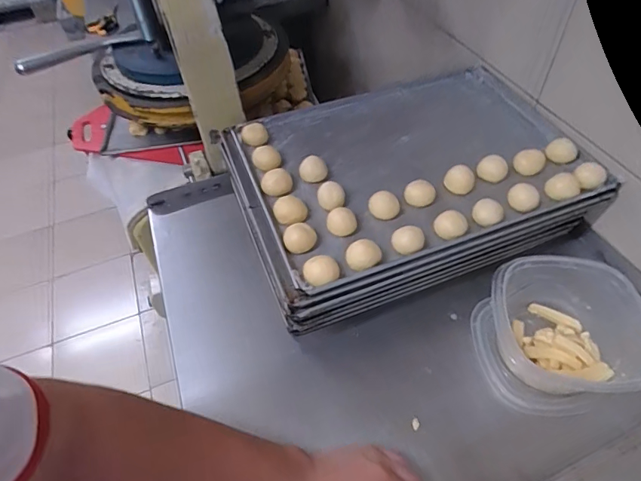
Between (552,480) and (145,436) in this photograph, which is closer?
(145,436)

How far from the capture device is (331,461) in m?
0.419

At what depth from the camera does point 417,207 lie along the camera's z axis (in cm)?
56.2

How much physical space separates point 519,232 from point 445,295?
0.129 m

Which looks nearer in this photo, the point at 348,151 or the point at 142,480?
the point at 142,480

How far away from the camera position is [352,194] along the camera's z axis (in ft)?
1.947

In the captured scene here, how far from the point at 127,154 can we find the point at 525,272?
0.781m

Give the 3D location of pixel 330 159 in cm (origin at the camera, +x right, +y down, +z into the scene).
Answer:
(1.5, -12.0, 63.9)

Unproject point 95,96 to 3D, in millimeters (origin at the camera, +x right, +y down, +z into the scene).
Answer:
(-1112, -714, 2135)

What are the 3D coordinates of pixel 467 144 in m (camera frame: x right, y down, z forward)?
(0.223, -0.146, 0.654)

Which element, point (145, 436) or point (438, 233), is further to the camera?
point (438, 233)

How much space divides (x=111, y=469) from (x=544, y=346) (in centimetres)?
47.5

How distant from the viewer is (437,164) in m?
0.633

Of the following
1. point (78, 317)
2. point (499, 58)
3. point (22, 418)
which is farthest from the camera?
point (78, 317)

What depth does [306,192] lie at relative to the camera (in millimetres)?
582

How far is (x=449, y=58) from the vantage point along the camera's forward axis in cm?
76.1

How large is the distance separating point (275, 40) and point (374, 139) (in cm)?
40.4

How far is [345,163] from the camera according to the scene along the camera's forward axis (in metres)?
0.630

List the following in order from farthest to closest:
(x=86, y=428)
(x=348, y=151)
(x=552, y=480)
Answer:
1. (x=348, y=151)
2. (x=552, y=480)
3. (x=86, y=428)

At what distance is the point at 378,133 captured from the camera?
0.655 meters

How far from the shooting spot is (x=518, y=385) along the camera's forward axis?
1.703ft

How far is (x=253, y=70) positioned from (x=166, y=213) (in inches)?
13.16

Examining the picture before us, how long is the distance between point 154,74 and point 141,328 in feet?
3.501
